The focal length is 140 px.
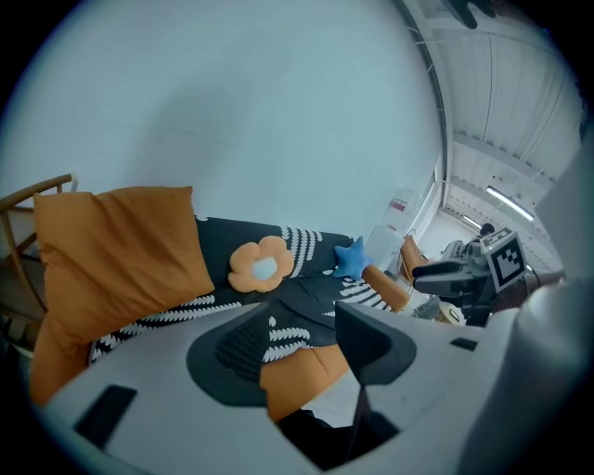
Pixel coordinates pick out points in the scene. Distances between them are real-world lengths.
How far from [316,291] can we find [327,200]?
545mm

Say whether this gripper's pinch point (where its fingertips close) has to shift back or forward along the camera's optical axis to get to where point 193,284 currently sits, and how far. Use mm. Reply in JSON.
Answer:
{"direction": "forward", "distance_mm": 266}

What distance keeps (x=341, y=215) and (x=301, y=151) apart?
1.766 ft

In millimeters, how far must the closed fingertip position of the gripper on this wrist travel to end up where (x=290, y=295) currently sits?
629

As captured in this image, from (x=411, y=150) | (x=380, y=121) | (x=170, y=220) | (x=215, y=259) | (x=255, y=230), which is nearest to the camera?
(x=170, y=220)

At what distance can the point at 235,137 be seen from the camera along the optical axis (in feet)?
1.404

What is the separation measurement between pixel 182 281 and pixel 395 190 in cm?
176.2

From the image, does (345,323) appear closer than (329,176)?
Yes

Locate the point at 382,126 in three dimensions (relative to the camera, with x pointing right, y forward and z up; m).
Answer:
(0.595, 0.763, 0.779)

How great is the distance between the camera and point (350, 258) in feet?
3.140

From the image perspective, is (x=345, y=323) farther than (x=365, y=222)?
No

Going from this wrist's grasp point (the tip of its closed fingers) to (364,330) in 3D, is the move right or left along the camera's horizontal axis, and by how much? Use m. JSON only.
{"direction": "right", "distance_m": 0.026}

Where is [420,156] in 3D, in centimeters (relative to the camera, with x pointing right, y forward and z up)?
(151.3, 128.0, 98.8)

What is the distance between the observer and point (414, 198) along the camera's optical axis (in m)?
1.155

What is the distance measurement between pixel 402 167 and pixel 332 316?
1.492 meters

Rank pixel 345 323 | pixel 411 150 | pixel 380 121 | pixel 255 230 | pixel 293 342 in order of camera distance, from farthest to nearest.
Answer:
1. pixel 411 150
2. pixel 380 121
3. pixel 255 230
4. pixel 293 342
5. pixel 345 323

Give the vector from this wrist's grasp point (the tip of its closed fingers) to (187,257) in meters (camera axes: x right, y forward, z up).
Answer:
(-0.364, 0.261, -0.017)

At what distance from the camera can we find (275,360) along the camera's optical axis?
0.375 meters

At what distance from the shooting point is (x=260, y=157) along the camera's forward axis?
1.694 feet

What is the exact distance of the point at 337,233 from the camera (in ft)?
3.439

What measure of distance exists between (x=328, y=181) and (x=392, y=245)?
994 mm

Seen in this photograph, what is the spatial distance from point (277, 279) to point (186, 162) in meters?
0.625

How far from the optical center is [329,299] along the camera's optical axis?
0.745 m

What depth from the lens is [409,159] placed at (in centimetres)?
115.6

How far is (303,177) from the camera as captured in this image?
0.668 metres

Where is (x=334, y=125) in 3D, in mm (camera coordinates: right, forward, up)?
(181, 604, 568)

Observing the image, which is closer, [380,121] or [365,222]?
[380,121]
